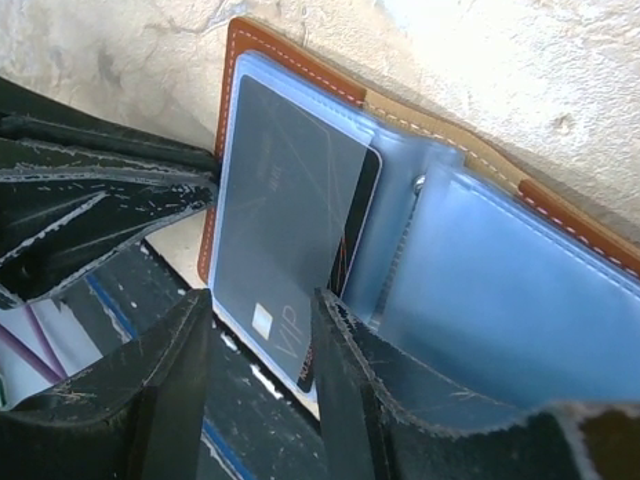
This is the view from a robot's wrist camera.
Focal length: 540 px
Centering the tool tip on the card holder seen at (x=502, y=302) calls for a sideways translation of 2.0 in right.
